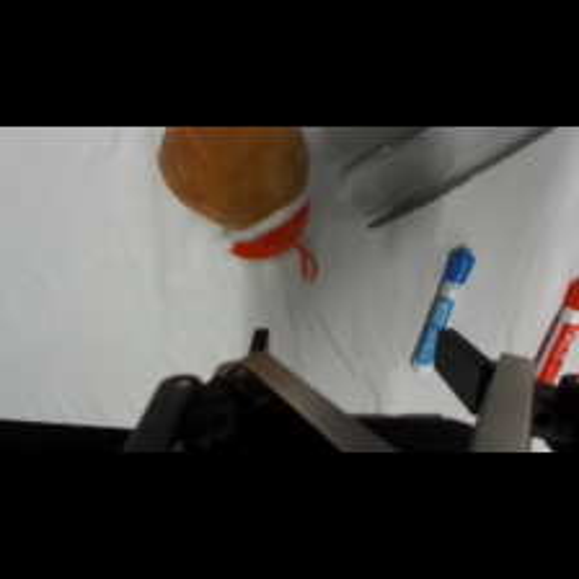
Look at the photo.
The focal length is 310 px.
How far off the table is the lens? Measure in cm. 28.3 centimetres
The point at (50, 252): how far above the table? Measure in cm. 0.0 centimetres
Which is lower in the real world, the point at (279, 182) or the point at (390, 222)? The point at (390, 222)
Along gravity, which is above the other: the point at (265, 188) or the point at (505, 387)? The point at (505, 387)
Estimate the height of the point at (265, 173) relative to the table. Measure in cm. 6.8 centimetres
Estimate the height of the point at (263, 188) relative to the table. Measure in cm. 6.7 centimetres
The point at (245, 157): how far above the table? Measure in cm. 7.4 centimetres
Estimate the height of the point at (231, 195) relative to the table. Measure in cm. 7.3 centimetres
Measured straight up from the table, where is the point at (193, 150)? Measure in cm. 7.6 centimetres
